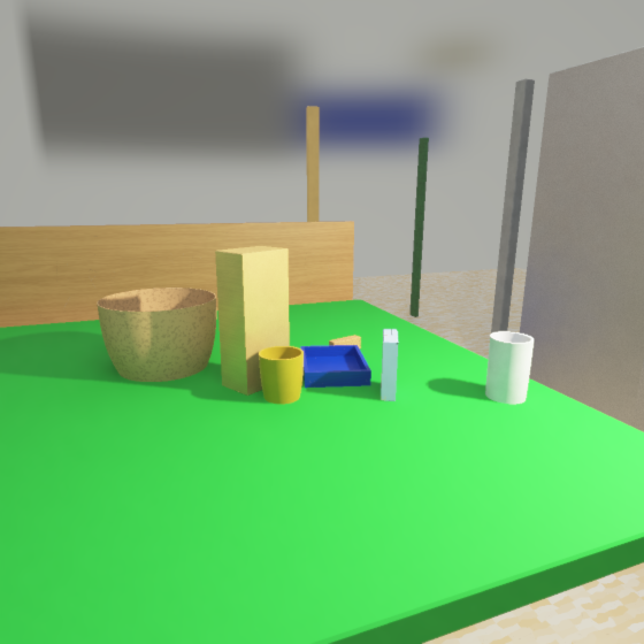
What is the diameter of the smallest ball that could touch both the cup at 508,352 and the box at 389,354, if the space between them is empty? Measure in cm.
11.6

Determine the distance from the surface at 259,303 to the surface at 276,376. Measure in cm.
9.6

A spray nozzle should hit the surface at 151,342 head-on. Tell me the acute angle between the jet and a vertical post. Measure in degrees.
84

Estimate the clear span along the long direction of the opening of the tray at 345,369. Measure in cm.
10.5

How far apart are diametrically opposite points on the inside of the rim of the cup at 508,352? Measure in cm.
4.5

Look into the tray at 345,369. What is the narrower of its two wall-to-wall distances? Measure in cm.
7.9

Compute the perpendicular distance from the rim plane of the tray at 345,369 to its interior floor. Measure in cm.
1.6

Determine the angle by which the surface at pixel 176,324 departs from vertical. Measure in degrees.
2

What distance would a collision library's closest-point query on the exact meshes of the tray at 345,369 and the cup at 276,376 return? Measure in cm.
1.5

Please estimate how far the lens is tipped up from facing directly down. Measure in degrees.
75

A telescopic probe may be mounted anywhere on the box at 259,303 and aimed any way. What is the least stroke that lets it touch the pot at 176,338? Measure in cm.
4.6

